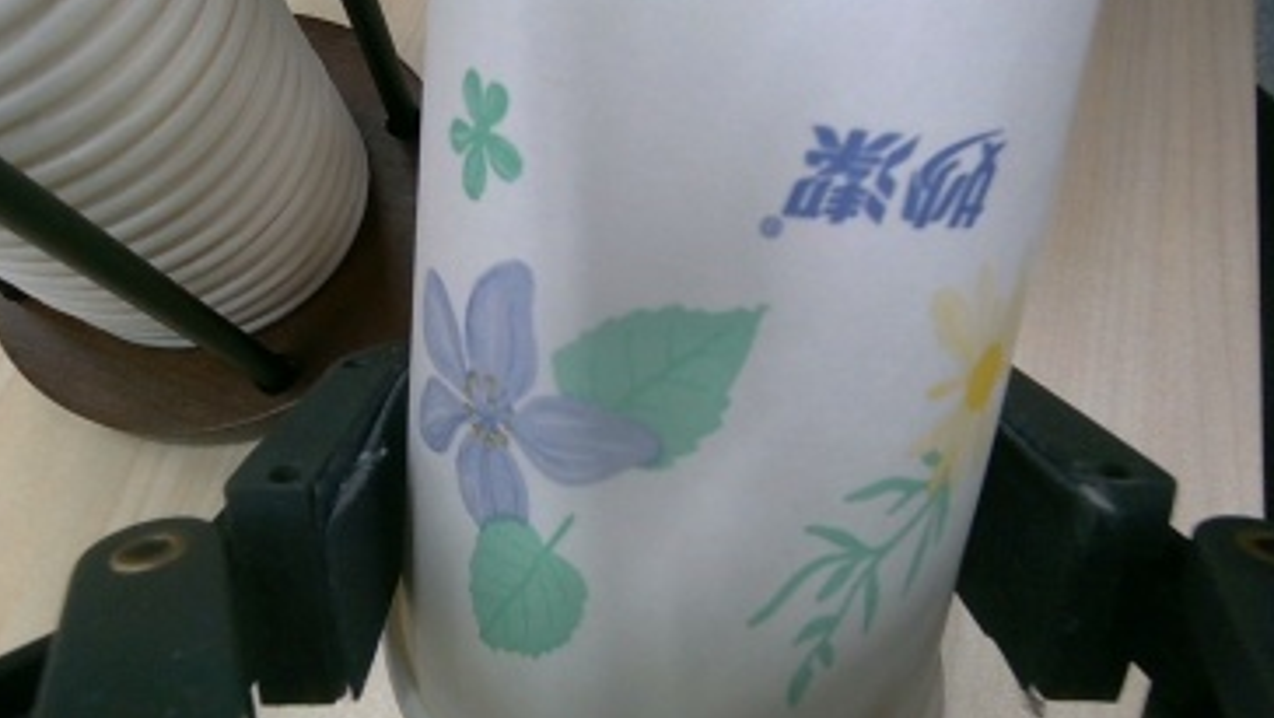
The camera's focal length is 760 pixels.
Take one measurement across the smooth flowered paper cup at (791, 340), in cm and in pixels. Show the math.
Physical size ≈ 4.4 cm
Edges: (418, 316), (1008, 355)
Size in the image = √((1008 − 418)² + (355 − 316)²) = 591 px
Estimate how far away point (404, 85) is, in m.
0.17
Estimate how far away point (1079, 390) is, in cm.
16.3
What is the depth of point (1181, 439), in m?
0.16
